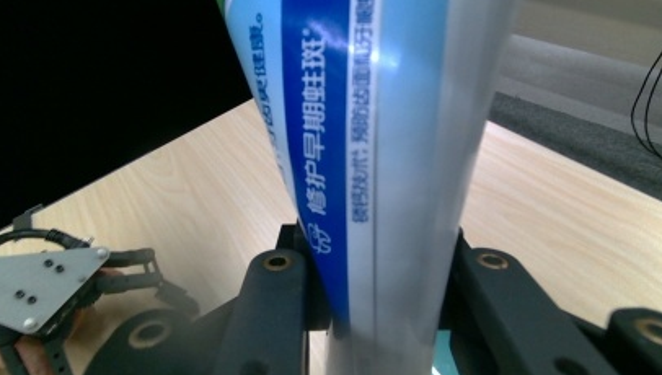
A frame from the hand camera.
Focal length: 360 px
Is the tube located at (379, 160) farther from the camera than the point at (542, 77)?
Answer: No.
Depth of the point at (595, 289) from the viewer? Use a full sentence.
Answer: Seen from the camera, the point at (595, 289) lies at a depth of 286mm.
What's the z-distance of the point at (445, 318) from the camera? Use a full sentence.
Answer: The distance between the lens and the point at (445, 318) is 82mm.
Calculate the distance from the tube located at (379, 160) to the point at (445, 318). Use a full sentence.
Answer: A string stretched from the tube located at (379, 160) to the point at (445, 318) would measure 48mm.
Say how far the point at (656, 276) is from the point at (591, 219). Use a full sentence.
Answer: The real-world distance between the point at (656, 276) and the point at (591, 219) is approximately 64mm.
